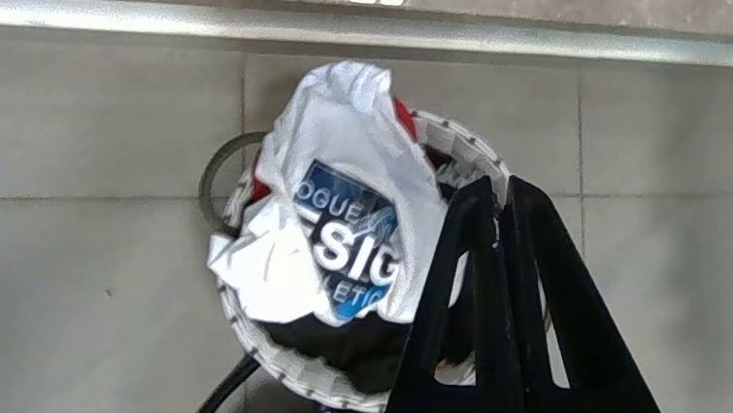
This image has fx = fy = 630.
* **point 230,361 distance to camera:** 41.3 in
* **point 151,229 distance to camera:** 40.0 in
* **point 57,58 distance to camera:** 38.2 in
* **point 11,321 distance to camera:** 38.8 in
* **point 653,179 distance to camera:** 42.4 in
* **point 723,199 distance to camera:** 43.4 in
